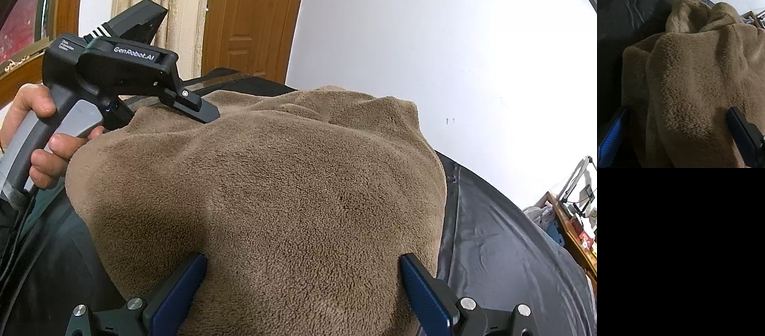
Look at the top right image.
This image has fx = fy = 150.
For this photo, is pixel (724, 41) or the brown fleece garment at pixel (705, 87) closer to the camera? the brown fleece garment at pixel (705, 87)
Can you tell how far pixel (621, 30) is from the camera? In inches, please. 6.5 inches
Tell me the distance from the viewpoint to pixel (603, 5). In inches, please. 6.0 inches
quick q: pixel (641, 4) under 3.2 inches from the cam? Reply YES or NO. NO
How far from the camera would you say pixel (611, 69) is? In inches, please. 5.6 inches
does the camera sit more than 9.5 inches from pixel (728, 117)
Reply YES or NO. NO
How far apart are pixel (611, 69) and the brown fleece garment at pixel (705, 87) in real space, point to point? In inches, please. 3.9 inches
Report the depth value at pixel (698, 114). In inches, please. 3.9 inches
